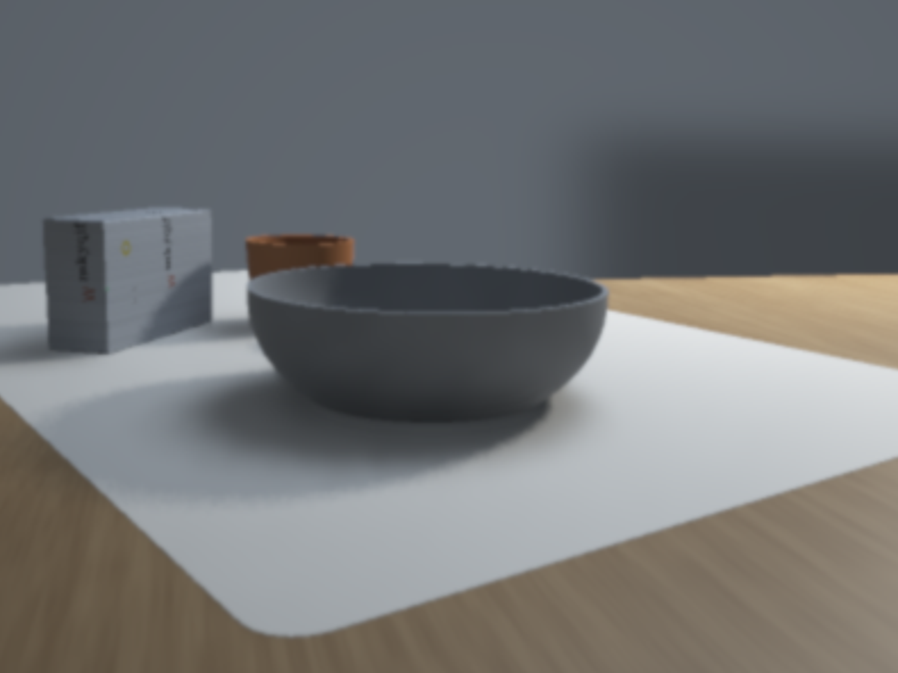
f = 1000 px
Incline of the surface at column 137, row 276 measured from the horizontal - 90°
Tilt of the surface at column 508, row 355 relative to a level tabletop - 75°
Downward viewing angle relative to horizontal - 11°
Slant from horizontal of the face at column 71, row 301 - 90°
